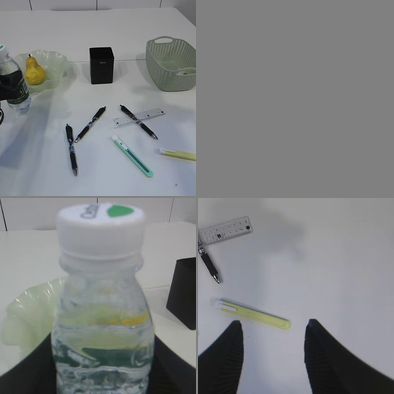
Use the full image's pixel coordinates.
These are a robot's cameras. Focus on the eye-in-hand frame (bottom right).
the yellow knife at (252,314) span - 5.1 inches
the yellow knife at (252,314) grasp width - 0.7 inches
